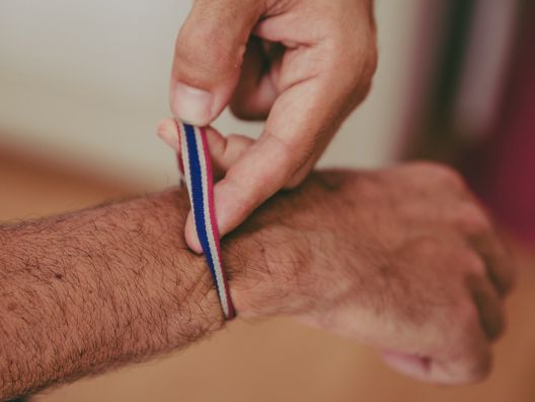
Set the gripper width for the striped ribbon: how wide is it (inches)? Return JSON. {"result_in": 0.4}
